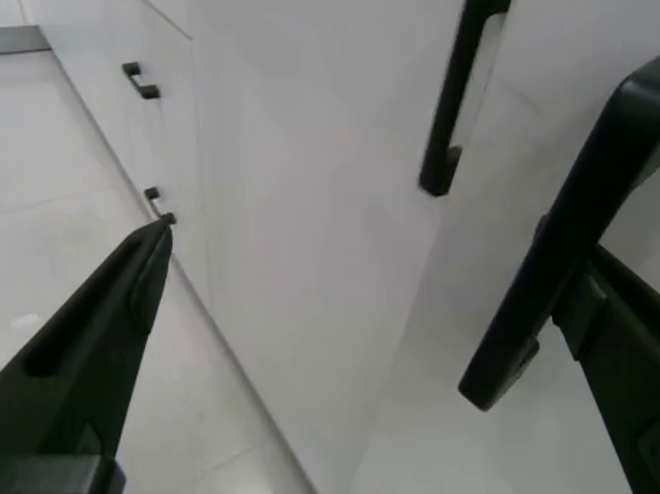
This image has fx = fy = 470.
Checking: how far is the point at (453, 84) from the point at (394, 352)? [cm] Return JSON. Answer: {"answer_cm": 18}
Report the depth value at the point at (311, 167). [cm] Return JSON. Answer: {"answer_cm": 32}
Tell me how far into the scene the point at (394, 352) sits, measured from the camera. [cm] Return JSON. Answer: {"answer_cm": 30}
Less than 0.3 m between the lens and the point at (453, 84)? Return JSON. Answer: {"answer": true}
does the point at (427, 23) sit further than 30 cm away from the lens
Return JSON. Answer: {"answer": false}
